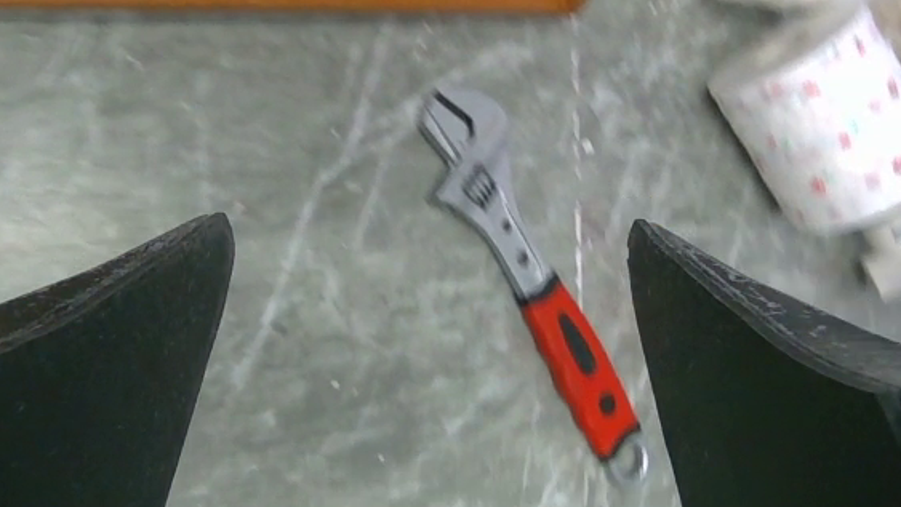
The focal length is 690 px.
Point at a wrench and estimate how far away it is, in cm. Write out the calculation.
Pixel: (464, 122)
Edge pixels: (440, 89), (599, 458)
Span in pixels = √((599 − 440)² + (458 − 89)²) = 402 px
Physical span ≈ 22.9 cm
Distance from the camera = focal length × physical span / span in pixels = 690 × 22.9 / 402 = 39.3 cm
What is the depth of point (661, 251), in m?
0.12
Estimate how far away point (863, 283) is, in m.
0.54
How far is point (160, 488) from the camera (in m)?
0.12
